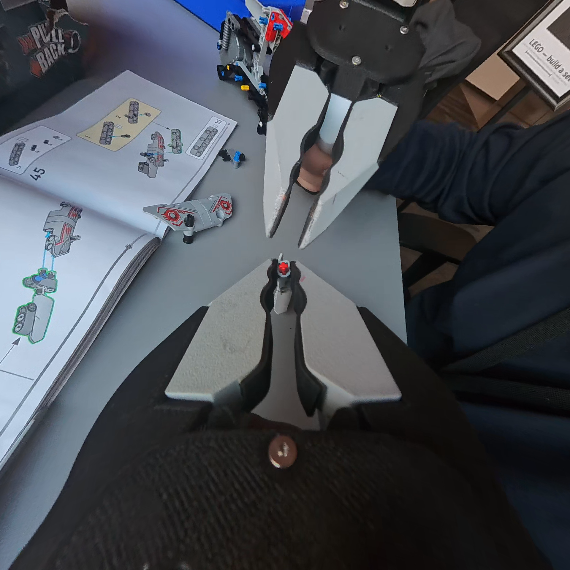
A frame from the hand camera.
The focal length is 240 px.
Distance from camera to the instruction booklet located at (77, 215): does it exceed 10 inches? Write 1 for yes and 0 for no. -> 0
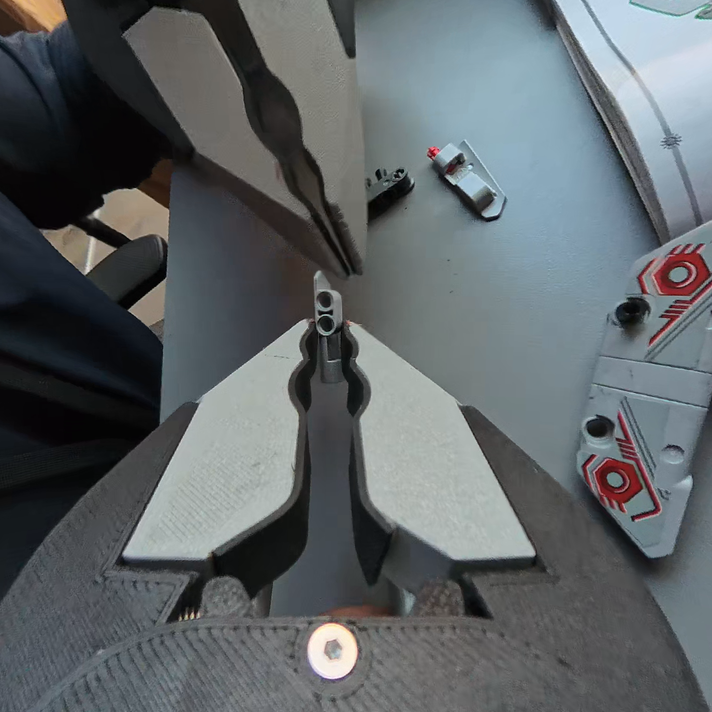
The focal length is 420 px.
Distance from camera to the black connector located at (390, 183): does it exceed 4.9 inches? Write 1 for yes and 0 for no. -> 1
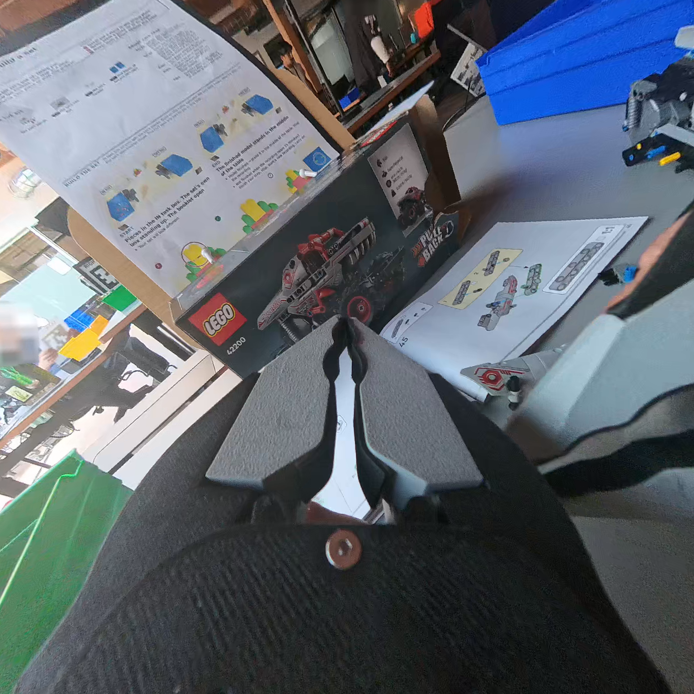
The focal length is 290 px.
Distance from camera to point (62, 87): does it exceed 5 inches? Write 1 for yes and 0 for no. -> 1
